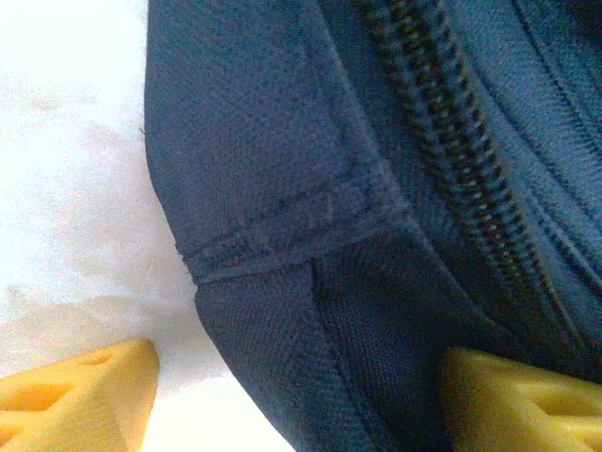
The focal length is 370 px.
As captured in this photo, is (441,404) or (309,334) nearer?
(309,334)

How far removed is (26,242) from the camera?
0.265 feet

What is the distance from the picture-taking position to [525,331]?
2.92 inches

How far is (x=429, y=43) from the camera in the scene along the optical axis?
0.054 metres

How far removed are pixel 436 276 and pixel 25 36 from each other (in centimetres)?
9.7

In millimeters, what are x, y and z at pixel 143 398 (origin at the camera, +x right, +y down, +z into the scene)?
(-36, 41, 88)

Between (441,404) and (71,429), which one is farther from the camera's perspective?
(441,404)

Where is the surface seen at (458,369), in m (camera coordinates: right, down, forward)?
(0.037, 0.032, 0.084)

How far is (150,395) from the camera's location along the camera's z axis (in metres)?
0.092

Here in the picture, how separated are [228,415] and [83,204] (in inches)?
2.61

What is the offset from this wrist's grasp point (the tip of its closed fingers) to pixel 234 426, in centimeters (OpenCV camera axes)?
(-1.7, 2.0, 0.8)

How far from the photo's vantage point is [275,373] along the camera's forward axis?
0.071 m

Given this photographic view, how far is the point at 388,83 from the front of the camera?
2.26 inches

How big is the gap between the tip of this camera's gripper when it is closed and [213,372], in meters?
0.023

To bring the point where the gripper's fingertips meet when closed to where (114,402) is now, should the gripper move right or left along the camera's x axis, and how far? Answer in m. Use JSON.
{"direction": "left", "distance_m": 0.038}

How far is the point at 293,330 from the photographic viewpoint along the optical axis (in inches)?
2.68

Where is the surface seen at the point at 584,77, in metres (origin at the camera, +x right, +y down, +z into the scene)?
(0.058, -0.030, 0.074)

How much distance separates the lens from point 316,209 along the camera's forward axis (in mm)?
62

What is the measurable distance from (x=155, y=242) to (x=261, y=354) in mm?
39

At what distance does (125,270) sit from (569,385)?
97mm

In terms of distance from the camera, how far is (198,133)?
70 mm

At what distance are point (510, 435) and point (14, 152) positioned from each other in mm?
113

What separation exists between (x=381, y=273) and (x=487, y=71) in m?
0.041
